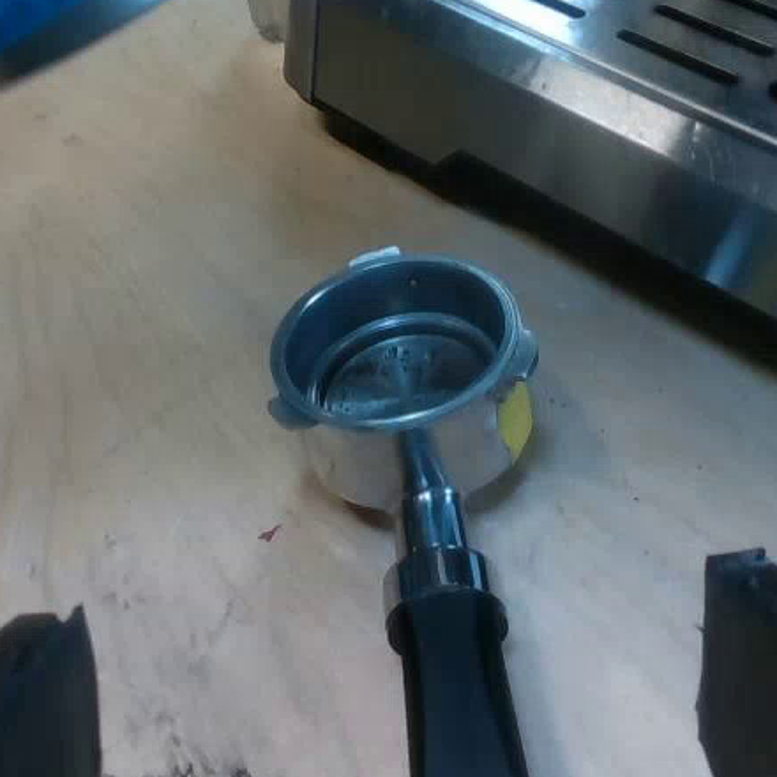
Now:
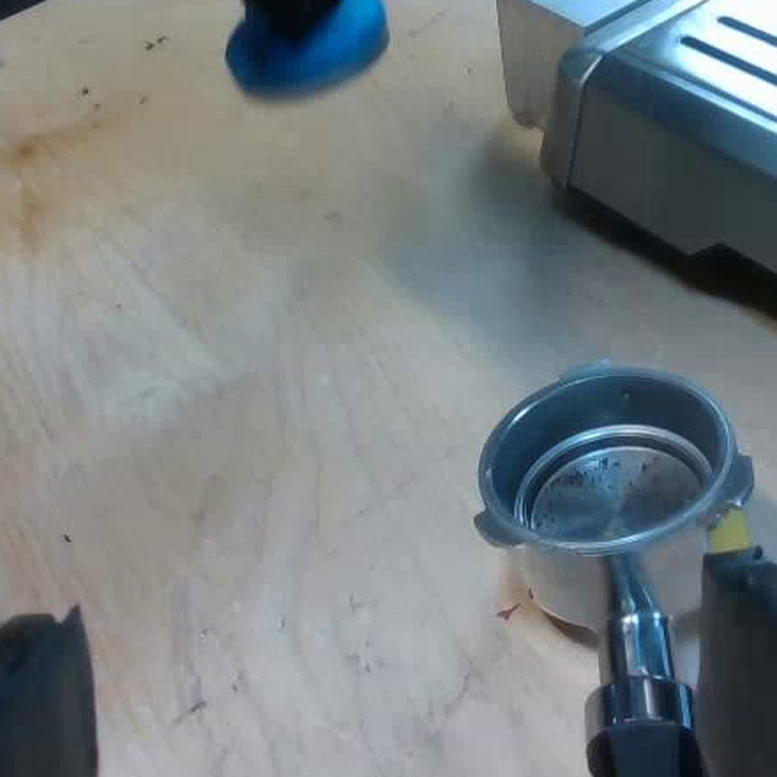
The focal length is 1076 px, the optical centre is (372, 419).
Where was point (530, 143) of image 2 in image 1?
[275, 58]
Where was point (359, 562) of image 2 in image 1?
[113, 498]
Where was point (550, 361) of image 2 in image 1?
[304, 279]
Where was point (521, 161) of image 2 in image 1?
[267, 76]
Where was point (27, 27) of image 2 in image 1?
out of view
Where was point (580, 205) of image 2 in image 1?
[329, 121]
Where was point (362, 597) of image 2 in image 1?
[118, 534]
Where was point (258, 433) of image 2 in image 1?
out of view
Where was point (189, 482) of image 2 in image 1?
out of view
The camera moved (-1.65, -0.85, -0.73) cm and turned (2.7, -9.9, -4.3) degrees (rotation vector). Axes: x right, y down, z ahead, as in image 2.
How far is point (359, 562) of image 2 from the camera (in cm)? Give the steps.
Same point in image 1: (113, 498)
Lens distortion: small
Without the rotation = (113, 498) rotated by (-2.7, 9.9, 4.3) degrees = (296, 534)
Shift in x = 296 − 359 = -63 px
Pixels from centre = 296 − 372 = -76 px
Depth = (focal length × move right − pixels from centre × move ahead) ÷ shift = (1076 × (-1.65) − (-76) × (-0.73)) ÷ (-63) = (-1775.4 − 55.48) ÷ (-63) = -1830.88 ÷ (-63) = 29.1 cm
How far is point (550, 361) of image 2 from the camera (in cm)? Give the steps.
Same point in image 1: (304, 279)
Lens distortion: small
Without the rotation = (304, 279) rotated by (-2.7, 9.9, 4.3) degrees = (499, 332)
Shift in x = 499 − 550 = -51 px
Pixels from centre = 499 − 372 = 127 px
Depth = (focal length × move right − pixels from centre × move ahead) ÷ shift = (1076 × (-1.65) − 127 × (-0.73)) ÷ (-51) = (-1775.4 − (-92.71)) ÷ (-51) = -1682.69 ÷ (-51) = 33.0 cm
